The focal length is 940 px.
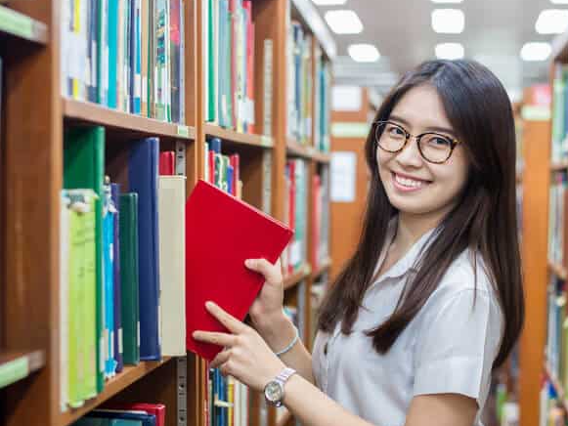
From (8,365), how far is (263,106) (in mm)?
1811

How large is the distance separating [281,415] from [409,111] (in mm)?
1782

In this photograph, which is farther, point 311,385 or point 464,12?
point 464,12

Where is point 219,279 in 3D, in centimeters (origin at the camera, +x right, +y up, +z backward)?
(-11, -12, -165)

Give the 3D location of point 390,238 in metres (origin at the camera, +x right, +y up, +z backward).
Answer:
(0.22, -0.05, -1.93)

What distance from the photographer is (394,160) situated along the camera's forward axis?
1739 millimetres

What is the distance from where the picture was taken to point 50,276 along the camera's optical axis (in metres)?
1.13

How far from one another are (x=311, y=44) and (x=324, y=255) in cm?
109

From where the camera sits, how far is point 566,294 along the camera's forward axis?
3858mm

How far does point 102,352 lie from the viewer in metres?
1.34

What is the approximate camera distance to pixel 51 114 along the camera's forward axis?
3.73 feet

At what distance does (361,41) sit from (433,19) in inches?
42.4

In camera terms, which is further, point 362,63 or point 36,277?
point 362,63

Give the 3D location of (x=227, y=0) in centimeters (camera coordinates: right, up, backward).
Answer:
(-14, 51, -229)

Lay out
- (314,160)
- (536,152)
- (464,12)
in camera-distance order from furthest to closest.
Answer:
(464,12) → (536,152) → (314,160)

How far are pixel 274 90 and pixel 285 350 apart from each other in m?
1.15

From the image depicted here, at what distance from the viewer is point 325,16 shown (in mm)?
6930

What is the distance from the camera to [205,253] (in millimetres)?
1648

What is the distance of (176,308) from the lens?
1574mm

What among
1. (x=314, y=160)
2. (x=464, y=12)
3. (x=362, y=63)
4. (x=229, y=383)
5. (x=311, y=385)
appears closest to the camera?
(x=311, y=385)

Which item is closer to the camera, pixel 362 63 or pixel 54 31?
pixel 54 31

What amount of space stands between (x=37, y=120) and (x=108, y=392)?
1.47ft

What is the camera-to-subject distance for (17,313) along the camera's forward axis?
1.14 meters
